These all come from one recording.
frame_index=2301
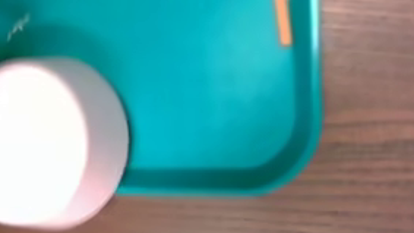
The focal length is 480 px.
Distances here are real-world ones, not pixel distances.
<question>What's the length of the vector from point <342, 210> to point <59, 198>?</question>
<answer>around 170 mm</answer>
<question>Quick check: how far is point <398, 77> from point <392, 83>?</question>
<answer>around 5 mm</answer>
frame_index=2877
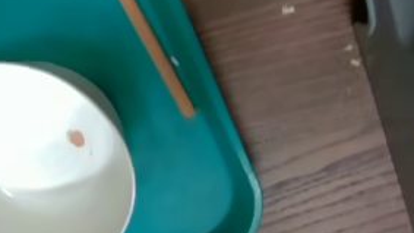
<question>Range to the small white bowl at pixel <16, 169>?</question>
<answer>around 270 mm</answer>
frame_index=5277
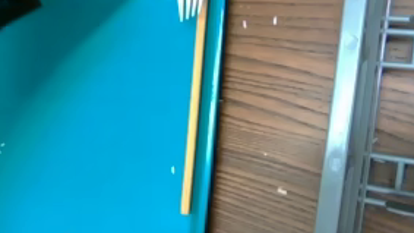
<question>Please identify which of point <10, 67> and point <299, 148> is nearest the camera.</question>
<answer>point <299, 148></answer>
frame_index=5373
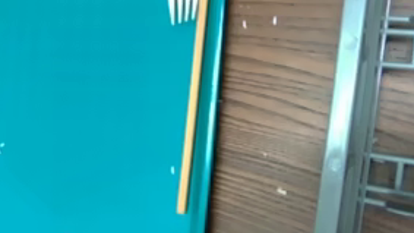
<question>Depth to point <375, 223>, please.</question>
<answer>around 296 mm</answer>
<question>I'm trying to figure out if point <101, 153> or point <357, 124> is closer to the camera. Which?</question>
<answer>point <357, 124></answer>
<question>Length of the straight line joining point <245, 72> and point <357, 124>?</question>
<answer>around 116 mm</answer>
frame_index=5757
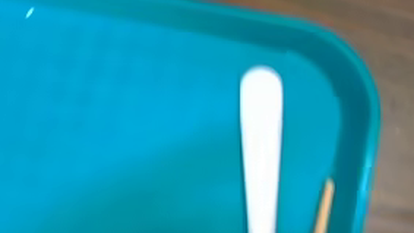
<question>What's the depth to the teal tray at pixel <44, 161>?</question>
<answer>around 257 mm</answer>
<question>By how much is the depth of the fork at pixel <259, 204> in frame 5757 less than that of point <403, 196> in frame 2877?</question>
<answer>47 mm</answer>
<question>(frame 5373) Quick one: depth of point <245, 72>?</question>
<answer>around 330 mm</answer>
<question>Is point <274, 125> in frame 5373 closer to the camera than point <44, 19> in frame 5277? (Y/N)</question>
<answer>Y</answer>
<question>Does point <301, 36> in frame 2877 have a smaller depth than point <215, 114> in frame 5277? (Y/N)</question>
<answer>Y</answer>
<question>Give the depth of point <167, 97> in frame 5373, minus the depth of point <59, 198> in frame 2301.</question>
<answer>78 mm</answer>
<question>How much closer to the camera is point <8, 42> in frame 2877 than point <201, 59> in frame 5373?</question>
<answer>87 mm</answer>
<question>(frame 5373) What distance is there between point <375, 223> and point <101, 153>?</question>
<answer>around 195 mm</answer>
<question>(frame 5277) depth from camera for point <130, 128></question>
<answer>around 356 mm</answer>
